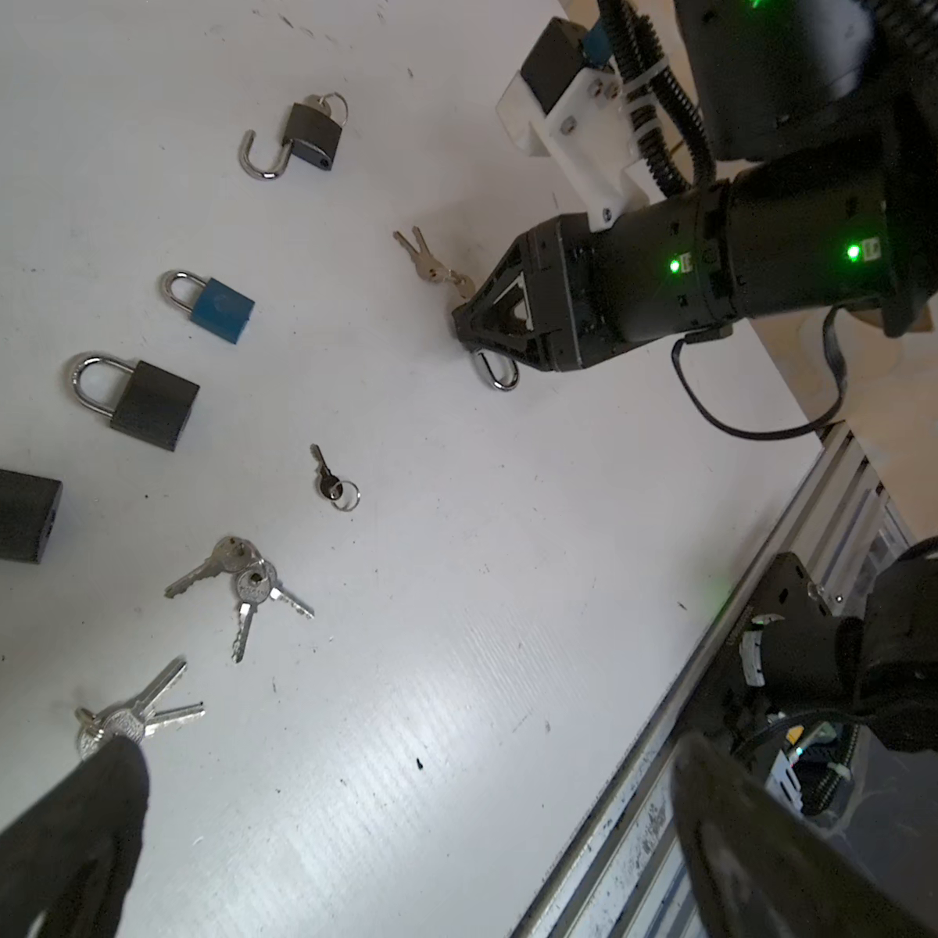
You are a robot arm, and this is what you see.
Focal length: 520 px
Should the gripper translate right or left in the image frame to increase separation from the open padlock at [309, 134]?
Right.

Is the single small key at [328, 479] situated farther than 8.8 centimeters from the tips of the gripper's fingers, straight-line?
Yes.

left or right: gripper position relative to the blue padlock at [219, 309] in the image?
Right.

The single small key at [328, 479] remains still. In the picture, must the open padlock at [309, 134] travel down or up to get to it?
Down.

